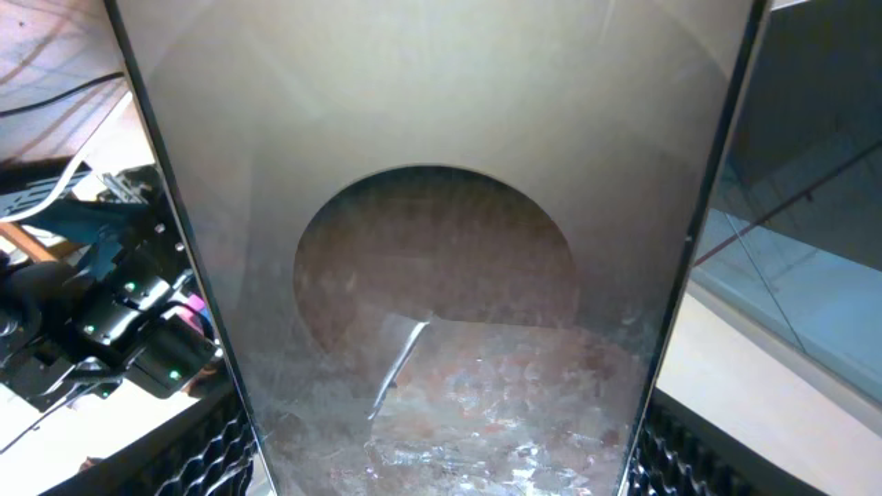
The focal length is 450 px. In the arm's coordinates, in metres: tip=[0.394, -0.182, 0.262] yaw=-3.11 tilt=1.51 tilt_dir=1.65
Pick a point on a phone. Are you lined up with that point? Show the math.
Phone: pixel (441, 207)
Spot straight below the gripper: (401, 369)
Error right in the image ≈ 0.028 m
Error up in the image ≈ 0.000 m
Image right, in the arm's axes = (cos(yaw), sin(yaw)) = (cos(-3.11), sin(-3.11)) = (-1.000, -0.032)
Image up, in the arm's axes = (-sin(yaw), cos(yaw)) = (0.032, -1.000)
Move = error right · image right + error up · image up = 0.028 · (-1.000, -0.032) + 0.000 · (0.032, -1.000) = (-0.028, -0.001) m
Goal = tip + move = (0.394, -0.182) + (-0.028, -0.001) = (0.366, -0.183) m
Distance to move = √((-0.028)² + (-0.001)²) = 0.028 m
Lined up (within 0.02 m)? 0.028 ≥ 0.02, so no
